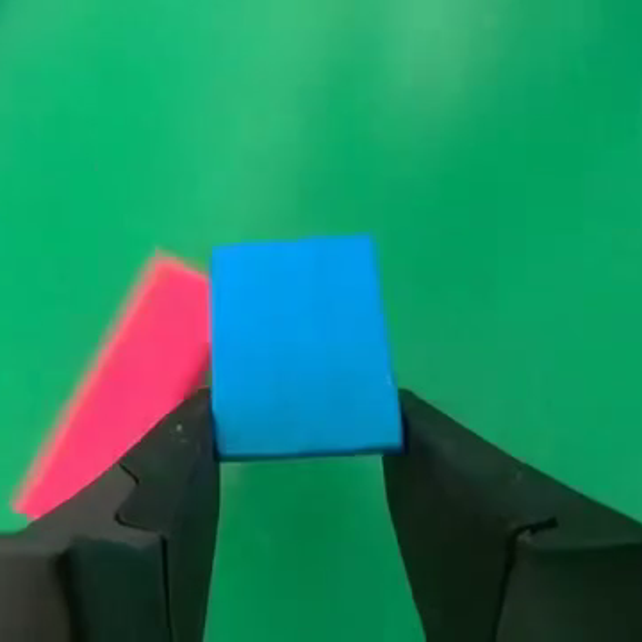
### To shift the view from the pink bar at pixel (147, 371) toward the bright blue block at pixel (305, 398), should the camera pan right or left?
right

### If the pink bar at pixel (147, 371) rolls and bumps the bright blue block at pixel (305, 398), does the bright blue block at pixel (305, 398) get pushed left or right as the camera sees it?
right

